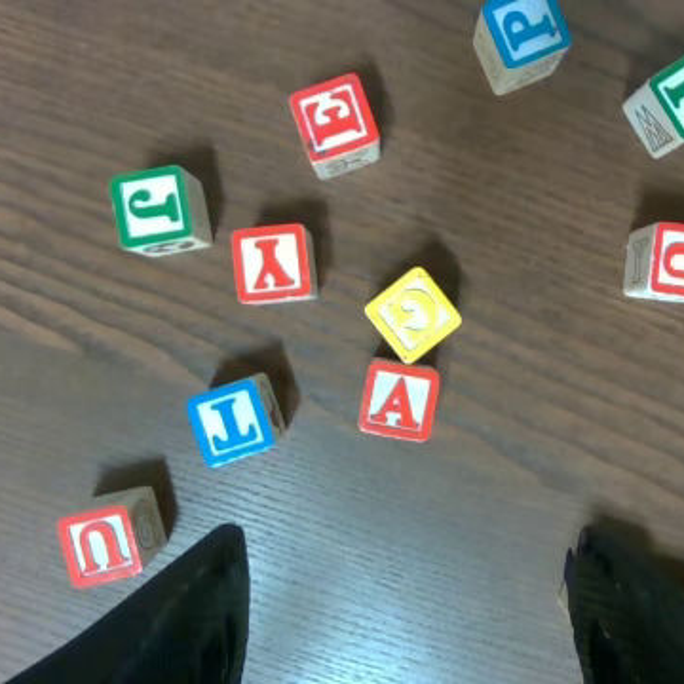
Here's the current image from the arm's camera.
Operator: If a robot that mixes up left and right were told to grab the one on the right in this view, which of the block at (162,217) or the plain yellow-faced cube at (411,312) would it grab?
Robot: the block
Operator: If the block at (162,217) were mistakenly moved to exactly where the plain yellow-faced cube at (411,312) is, would it shift to the right or left?
Robot: right
